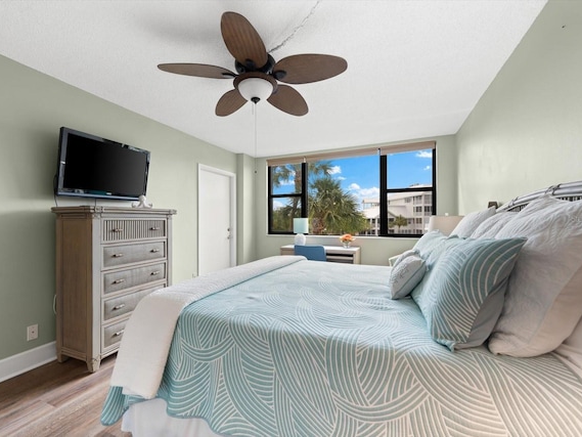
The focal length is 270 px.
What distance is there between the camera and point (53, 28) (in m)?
1.68

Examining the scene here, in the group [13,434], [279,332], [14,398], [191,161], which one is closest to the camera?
[279,332]

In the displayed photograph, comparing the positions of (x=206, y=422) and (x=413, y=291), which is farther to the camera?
(x=413, y=291)

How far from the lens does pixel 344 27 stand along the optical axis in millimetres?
1735

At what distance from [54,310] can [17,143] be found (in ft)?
4.47

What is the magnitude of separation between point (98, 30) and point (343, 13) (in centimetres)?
155

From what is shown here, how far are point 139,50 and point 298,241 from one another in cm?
327

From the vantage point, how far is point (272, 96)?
2.04 meters

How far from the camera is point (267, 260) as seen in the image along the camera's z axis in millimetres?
2373

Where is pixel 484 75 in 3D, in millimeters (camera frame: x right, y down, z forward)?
(1617, -1201, 2328)

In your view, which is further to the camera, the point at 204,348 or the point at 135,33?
the point at 135,33

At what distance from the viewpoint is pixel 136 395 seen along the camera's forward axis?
118 centimetres

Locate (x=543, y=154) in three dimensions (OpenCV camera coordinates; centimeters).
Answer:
(148, -38, 165)

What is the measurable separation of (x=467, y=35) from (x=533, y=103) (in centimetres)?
61

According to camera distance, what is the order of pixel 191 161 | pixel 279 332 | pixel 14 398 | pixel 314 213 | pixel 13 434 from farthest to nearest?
pixel 314 213, pixel 191 161, pixel 14 398, pixel 13 434, pixel 279 332

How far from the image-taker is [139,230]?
2379 mm

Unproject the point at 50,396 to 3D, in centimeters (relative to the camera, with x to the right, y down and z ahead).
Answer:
(-157, 116, 171)

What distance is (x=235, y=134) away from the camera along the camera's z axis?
377 cm

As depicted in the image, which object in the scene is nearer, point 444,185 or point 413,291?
point 413,291

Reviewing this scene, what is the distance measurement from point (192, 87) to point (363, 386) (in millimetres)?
2587

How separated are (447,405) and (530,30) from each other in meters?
2.24

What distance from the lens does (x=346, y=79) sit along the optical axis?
2.36m

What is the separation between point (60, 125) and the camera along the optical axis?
2294mm
